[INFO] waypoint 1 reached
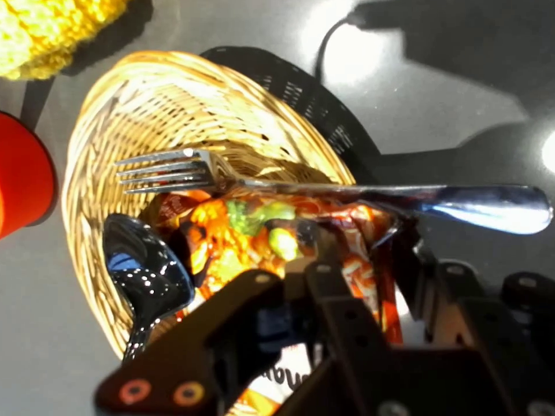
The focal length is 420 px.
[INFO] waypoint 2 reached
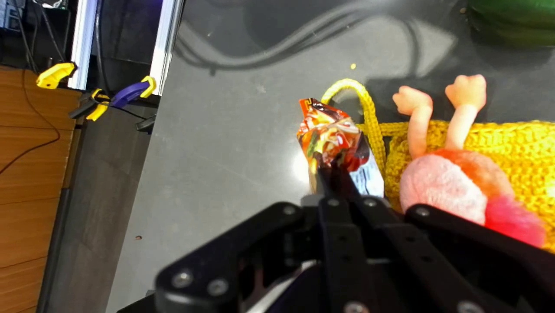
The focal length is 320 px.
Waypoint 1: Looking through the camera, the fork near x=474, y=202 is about 15.2 cm away.
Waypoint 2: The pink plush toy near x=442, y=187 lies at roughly 23.0 cm from the camera.
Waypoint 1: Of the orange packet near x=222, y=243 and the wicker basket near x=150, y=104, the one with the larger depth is the wicker basket.
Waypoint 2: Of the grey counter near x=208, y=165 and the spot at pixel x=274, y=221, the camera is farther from the grey counter near x=208, y=165.
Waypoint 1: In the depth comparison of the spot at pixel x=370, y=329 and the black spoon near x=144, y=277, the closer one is the spot at pixel x=370, y=329.
